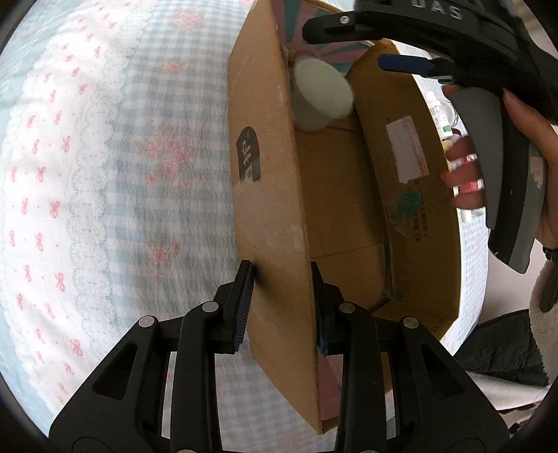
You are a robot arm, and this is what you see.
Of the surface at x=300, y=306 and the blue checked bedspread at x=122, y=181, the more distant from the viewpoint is the blue checked bedspread at x=122, y=181.
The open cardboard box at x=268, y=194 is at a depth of 9.6 centimeters.
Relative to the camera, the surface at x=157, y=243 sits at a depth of 12.4 centimeters.
